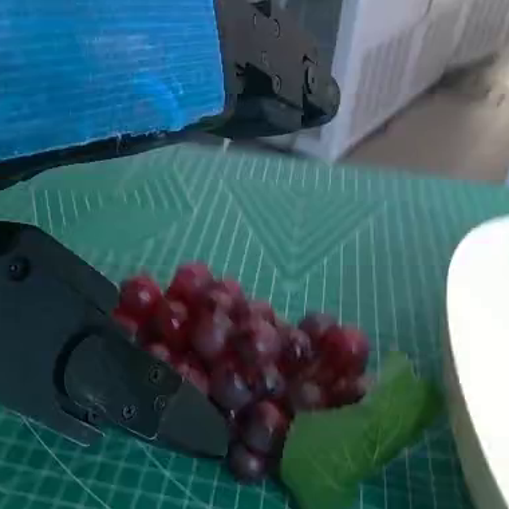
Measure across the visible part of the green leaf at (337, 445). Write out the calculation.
Physical size ≈ 6.1 cm
Opposite edges: (291, 492), (414, 371)
Size in the image = sqrt((414 - 291)^2 + (492 - 371)^2) = 173 px
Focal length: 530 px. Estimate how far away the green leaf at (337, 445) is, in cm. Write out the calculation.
Distance = focal length * physical size / size in the image = 530 * 6.1 / 173 = 18.7 cm
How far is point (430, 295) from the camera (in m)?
0.30
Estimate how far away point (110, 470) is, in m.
0.21
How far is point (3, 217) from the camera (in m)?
0.34
